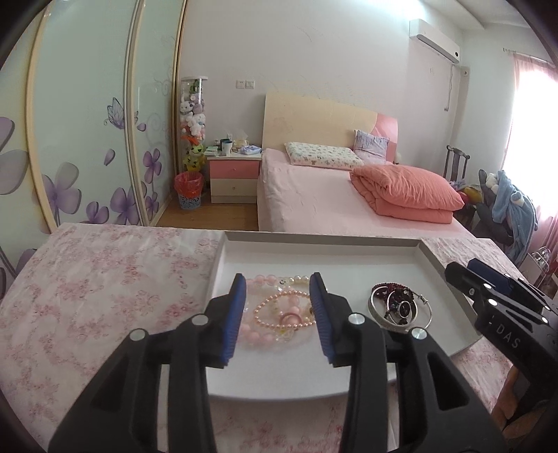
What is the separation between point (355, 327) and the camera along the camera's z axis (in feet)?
0.23

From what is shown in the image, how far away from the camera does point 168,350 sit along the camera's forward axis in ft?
0.20

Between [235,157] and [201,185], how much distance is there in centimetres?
39.0

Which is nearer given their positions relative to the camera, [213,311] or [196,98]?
[213,311]

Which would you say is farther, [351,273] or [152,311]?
[351,273]

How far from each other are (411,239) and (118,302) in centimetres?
43.5

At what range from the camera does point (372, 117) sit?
1.88m

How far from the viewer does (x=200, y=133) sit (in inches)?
67.73

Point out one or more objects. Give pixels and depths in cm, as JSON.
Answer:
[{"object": "bed", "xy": [331, 199], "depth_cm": 120.5}, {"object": "waste basket", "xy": [189, 190], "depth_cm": 169.2}, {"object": "shallow white tray", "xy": [324, 256], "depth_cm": 30.0}, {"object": "nightstand", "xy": [234, 178], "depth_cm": 180.8}]

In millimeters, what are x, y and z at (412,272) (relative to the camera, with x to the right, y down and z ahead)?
(213, 71, 287)

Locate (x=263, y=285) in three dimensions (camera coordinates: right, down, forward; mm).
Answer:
(-17, 65, 236)

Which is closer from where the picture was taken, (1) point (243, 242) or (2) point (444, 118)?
(1) point (243, 242)

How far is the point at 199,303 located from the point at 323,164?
1624mm

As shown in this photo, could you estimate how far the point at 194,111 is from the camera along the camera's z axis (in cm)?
157.8

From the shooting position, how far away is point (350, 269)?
0.934 feet

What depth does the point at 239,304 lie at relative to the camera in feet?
0.32

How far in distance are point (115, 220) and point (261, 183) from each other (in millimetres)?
1061

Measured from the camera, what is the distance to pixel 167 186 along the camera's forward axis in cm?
180.0
